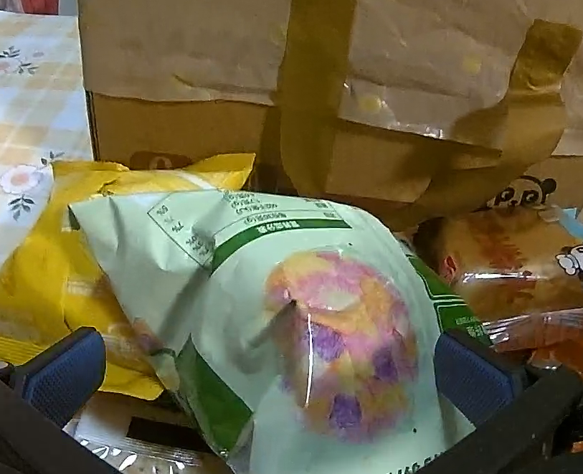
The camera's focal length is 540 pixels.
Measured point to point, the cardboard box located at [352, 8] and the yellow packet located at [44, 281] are 171 millimeters apart.
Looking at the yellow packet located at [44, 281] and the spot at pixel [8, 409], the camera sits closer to the spot at pixel [8, 409].
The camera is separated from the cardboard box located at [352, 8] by 212 millimeters.
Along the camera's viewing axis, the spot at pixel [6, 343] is 213 millimeters out.
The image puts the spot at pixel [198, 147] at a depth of 268 millimeters.
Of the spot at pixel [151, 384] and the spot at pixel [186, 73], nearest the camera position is the spot at pixel [151, 384].
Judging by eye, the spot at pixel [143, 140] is 265 millimeters from the camera.
